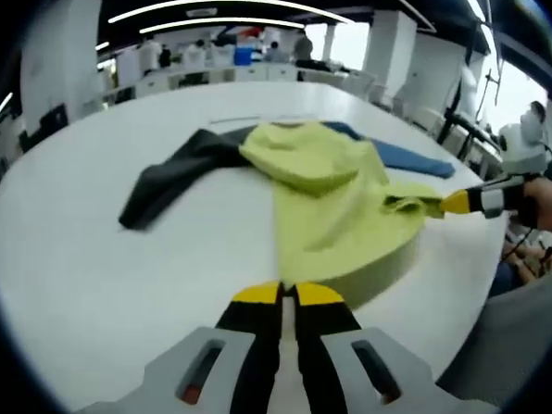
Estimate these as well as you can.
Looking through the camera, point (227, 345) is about 56 mm away.
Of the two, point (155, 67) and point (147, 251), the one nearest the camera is point (147, 251).
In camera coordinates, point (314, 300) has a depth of 89 mm.
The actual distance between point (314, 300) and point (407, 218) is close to 155 mm.
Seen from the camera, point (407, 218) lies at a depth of 177 mm.
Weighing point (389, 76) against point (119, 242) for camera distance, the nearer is point (119, 242).
